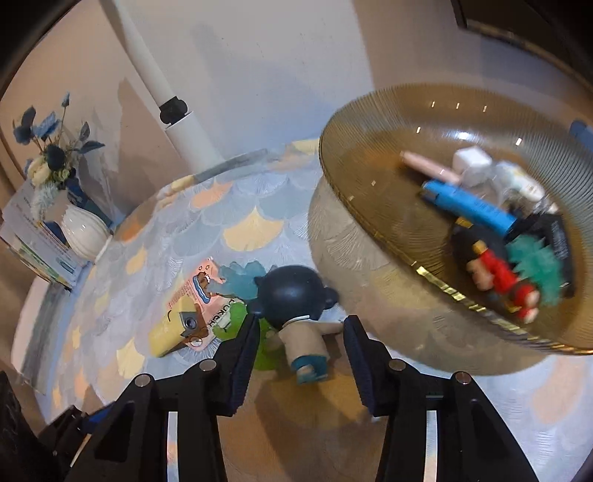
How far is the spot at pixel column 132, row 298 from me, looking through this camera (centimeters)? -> 21.3
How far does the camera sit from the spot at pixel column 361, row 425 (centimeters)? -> 9.1
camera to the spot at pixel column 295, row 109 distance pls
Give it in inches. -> 10.6
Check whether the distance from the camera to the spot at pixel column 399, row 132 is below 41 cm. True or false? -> True.
